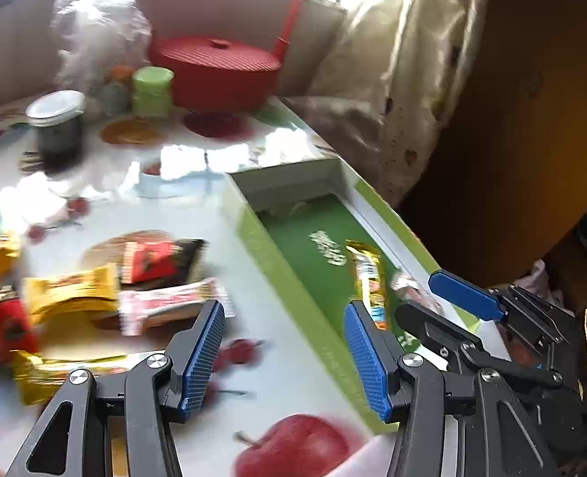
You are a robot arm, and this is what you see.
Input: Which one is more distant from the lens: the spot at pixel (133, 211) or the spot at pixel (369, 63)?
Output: spot at pixel (369, 63)
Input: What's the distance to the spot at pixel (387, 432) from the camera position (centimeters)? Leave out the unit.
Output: 15.1
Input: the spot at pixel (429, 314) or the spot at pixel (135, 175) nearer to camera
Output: spot at pixel (429, 314)
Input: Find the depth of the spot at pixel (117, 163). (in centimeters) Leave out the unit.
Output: 24.6
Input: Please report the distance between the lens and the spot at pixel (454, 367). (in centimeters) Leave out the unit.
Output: 10.8
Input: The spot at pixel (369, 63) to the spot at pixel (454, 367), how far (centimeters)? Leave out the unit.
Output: 74.0
